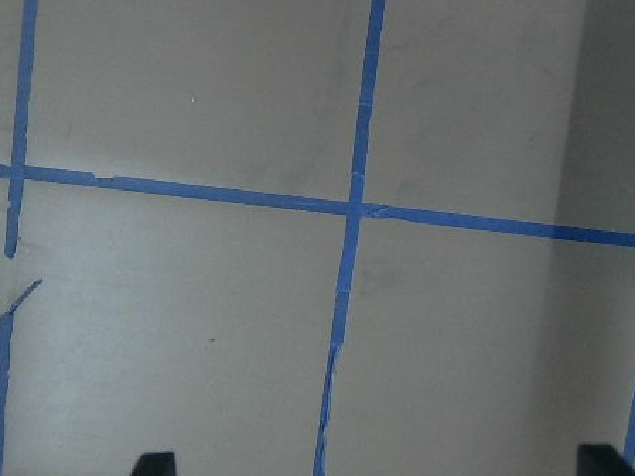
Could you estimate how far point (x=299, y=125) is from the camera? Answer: 47.7 centimeters
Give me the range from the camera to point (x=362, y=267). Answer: 49.2 centimeters
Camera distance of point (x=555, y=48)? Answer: 47.3 centimeters
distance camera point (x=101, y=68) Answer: 46.9 centimeters
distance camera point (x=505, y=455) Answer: 51.3 centimeters
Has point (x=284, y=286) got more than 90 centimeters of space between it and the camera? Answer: No
